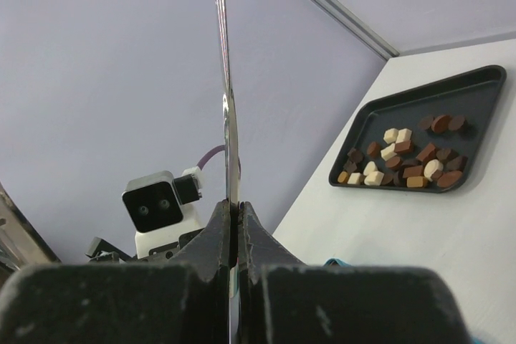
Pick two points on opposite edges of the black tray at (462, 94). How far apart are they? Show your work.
Actual size: about 34.1 cm
Opposite edges: (331, 169), (490, 121)
Size in the image = sqrt((490 - 331)^2 + (169 - 121)^2) = 166 px
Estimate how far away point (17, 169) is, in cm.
79.4
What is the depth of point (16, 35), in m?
0.72
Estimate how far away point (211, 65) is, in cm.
80.9
